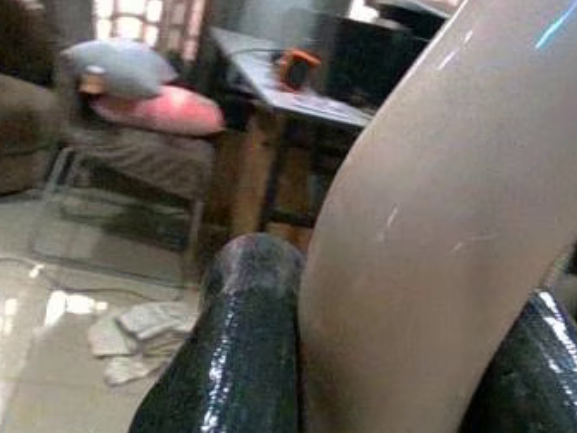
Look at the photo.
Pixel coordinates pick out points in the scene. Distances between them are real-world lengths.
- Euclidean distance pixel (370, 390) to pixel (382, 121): 0.03 metres
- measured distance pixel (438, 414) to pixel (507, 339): 0.01 metres
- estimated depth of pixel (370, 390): 0.07 metres
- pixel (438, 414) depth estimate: 0.07 metres
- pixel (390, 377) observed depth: 0.07 metres
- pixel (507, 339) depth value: 0.07 metres
